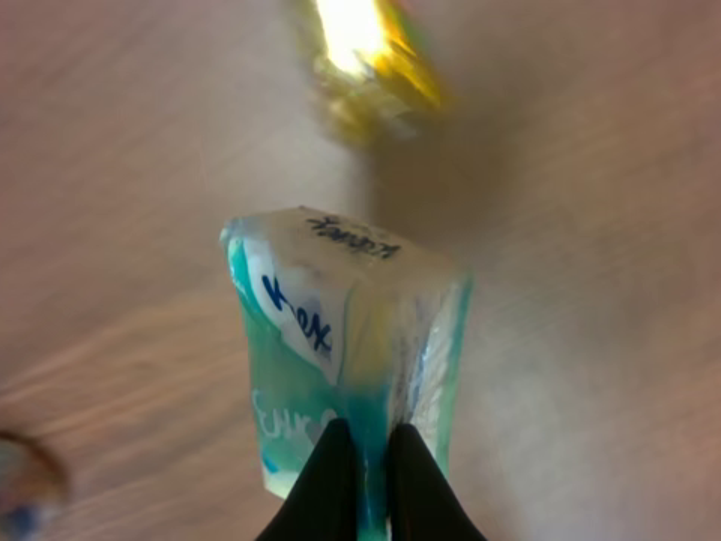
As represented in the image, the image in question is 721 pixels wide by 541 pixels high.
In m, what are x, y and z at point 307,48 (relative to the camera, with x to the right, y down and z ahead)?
(-0.023, -0.095, 0.210)

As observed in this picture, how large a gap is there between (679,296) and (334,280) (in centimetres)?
22.3

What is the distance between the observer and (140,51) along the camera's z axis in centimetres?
21.4

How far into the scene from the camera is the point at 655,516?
0.29m

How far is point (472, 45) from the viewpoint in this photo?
0.675 feet

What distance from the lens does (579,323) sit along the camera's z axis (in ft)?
0.81

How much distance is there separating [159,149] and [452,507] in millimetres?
215

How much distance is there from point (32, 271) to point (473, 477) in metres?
0.27

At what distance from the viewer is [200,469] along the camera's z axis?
294mm

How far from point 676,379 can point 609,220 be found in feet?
0.34

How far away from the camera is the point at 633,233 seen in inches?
9.06

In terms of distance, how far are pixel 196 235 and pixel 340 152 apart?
82mm

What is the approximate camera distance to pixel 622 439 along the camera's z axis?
27.2 cm

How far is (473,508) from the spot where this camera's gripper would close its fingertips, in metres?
0.24

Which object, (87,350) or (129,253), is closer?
(129,253)

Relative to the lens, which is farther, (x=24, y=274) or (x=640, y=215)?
(x=24, y=274)

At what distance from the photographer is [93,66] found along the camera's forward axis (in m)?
0.22

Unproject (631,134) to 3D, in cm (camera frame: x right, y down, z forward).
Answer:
(12.4, -6.2, 21.4)

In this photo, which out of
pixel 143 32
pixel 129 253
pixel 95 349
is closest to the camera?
pixel 143 32

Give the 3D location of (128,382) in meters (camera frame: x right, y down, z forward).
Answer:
(-0.127, 0.062, 0.275)

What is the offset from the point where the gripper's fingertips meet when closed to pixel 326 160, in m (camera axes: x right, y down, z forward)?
(-0.020, -0.085, 0.132)

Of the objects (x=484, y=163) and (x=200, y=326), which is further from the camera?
(x=200, y=326)

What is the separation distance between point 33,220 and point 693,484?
393 mm

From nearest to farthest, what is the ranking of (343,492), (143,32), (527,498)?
(343,492) < (143,32) < (527,498)

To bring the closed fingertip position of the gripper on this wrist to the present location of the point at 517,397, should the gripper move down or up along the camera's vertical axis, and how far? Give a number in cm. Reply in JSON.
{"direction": "down", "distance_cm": 3.6}

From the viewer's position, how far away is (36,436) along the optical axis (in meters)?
0.29

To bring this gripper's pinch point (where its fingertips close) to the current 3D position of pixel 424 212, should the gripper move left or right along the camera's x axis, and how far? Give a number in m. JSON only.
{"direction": "right", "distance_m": 0.026}
